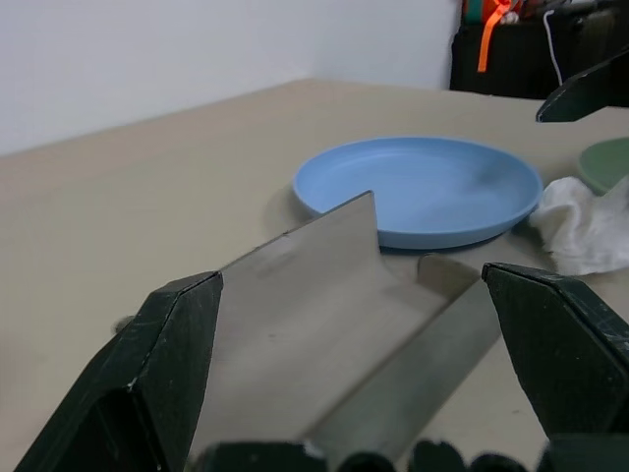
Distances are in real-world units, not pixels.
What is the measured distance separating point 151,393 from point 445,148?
0.375m

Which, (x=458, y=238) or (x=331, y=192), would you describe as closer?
(x=458, y=238)

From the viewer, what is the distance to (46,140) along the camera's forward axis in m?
0.560

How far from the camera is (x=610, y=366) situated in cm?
6.3

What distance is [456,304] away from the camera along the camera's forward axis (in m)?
0.174

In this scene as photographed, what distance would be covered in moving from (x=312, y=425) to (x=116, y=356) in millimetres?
117

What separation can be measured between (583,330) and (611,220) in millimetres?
199

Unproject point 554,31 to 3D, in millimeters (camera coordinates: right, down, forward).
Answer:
(581, -504, 927)

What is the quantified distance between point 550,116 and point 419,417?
0.213 m

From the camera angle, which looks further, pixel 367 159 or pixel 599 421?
pixel 367 159

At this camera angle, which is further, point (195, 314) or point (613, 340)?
point (195, 314)

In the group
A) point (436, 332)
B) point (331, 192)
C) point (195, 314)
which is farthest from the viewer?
point (331, 192)

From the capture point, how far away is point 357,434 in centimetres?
13.3

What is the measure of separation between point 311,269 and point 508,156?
22.6cm

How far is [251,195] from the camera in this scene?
350 mm

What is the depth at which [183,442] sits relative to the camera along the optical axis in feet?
0.239

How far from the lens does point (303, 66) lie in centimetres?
85.8

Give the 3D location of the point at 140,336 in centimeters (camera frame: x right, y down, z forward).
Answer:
(-3.0, 1.7, 6.7)

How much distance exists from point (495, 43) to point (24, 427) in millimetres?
1273

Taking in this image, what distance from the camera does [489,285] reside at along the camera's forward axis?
0.100 meters

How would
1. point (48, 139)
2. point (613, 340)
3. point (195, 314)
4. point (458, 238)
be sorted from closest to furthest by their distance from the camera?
1. point (613, 340)
2. point (195, 314)
3. point (458, 238)
4. point (48, 139)

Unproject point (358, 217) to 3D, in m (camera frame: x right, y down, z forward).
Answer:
(0.024, -0.012, 0.217)

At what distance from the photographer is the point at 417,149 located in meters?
0.396
